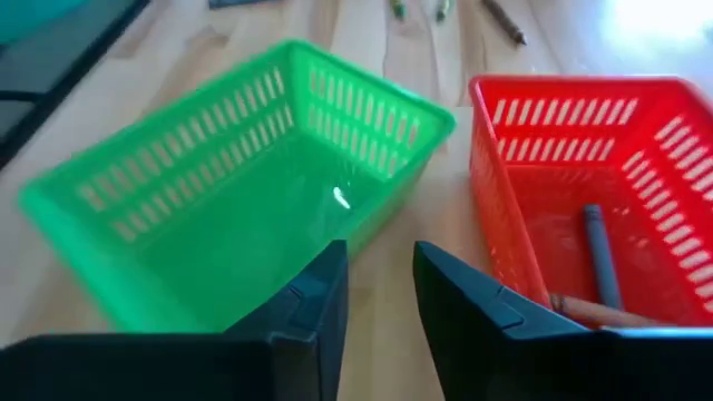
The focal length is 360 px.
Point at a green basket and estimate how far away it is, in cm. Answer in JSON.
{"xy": [189, 212], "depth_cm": 20.5}
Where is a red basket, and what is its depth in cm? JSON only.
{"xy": [585, 140], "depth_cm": 20.5}
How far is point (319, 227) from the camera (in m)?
0.201
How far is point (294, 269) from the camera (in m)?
0.186
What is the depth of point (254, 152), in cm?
22.6
